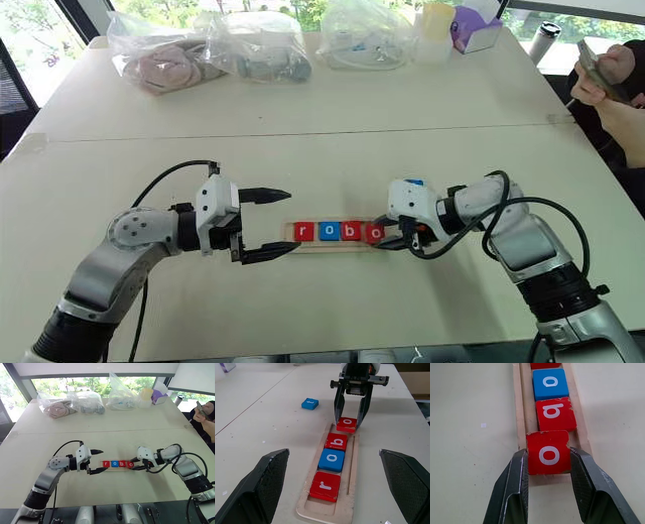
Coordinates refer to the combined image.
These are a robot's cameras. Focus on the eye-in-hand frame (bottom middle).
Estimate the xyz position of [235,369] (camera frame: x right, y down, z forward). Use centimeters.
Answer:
(-33.0, -28.8, 49.5)

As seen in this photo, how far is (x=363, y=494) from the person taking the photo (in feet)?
0.472

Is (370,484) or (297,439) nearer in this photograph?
(370,484)

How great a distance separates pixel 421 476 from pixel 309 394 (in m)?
0.314

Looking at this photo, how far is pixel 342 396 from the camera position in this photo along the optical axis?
0.224 m

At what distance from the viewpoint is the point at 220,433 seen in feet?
0.743

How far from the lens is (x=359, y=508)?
0.134m

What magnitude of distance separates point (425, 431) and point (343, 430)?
142mm

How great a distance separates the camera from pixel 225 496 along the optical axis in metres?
0.143

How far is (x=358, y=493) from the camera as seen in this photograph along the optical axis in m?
0.145

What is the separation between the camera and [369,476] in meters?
0.160

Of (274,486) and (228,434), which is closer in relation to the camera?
(274,486)

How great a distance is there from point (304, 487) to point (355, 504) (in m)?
0.058

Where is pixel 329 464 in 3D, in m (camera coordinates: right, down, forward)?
(0.009, 0.025, 0.169)

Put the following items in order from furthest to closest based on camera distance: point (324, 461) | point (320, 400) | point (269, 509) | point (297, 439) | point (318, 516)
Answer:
point (320, 400) → point (297, 439) → point (324, 461) → point (318, 516) → point (269, 509)

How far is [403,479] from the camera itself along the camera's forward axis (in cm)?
7.4

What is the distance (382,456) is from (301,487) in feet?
0.312
